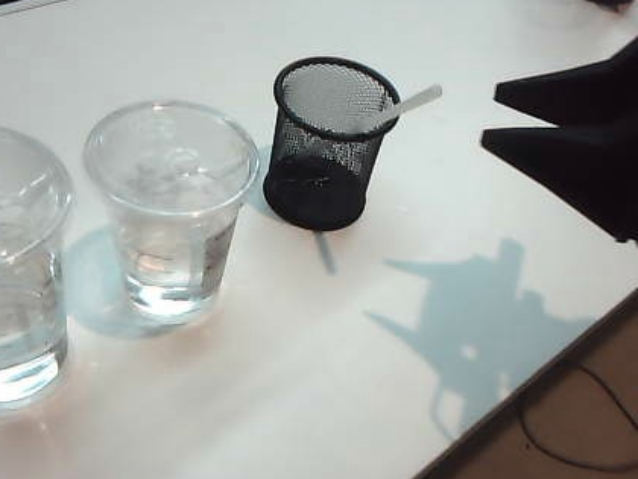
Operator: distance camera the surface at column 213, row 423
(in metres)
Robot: Approximately 0.414 metres
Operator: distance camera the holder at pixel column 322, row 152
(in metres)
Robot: Approximately 0.478 metres
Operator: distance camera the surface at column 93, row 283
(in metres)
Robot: Approximately 0.466 metres
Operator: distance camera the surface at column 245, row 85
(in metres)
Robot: Approximately 0.638 metres
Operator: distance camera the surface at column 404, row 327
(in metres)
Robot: Approximately 0.487 metres
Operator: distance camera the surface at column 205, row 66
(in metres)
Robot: Approximately 0.647 metres
